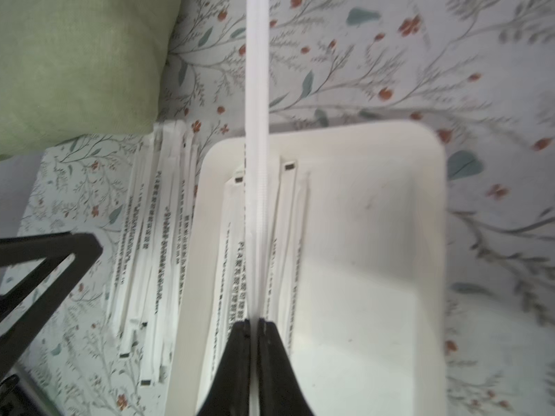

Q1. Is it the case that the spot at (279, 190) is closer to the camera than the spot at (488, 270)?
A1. nope

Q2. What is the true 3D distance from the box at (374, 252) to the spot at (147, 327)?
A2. around 24.5 centimetres

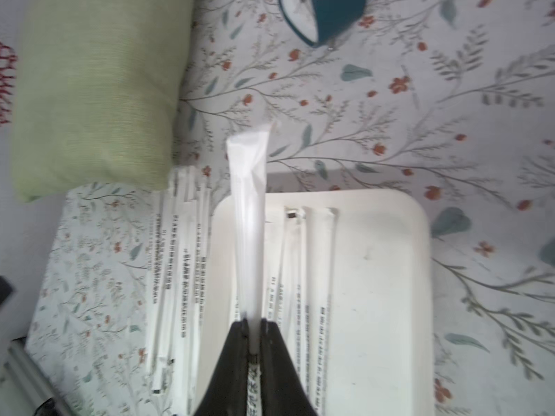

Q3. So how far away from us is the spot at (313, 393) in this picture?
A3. around 21.4 centimetres

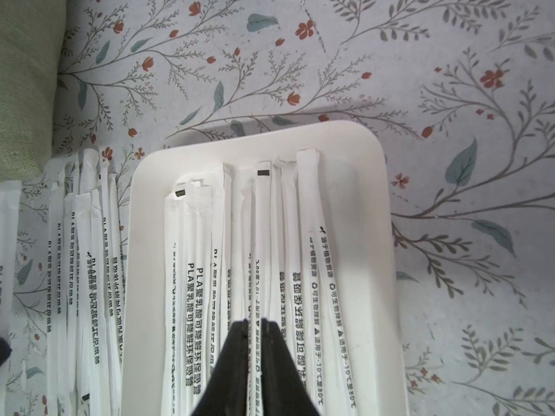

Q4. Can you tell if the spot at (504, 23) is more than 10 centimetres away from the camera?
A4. yep

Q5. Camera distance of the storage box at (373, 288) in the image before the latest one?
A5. around 21.1 centimetres

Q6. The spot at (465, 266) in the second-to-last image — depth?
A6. around 19.2 centimetres

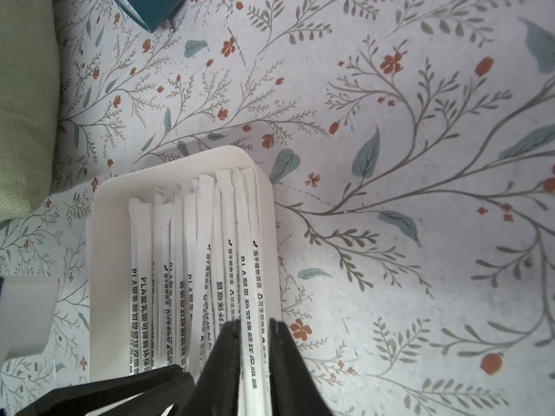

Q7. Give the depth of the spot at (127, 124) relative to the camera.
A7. around 26.7 centimetres

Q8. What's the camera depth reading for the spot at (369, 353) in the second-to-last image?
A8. around 17.0 centimetres

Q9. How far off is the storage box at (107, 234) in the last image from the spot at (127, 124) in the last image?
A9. around 13.0 centimetres

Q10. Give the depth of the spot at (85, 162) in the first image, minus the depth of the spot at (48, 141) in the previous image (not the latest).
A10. 16.8 centimetres

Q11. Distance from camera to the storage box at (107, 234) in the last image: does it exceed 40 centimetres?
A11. nope

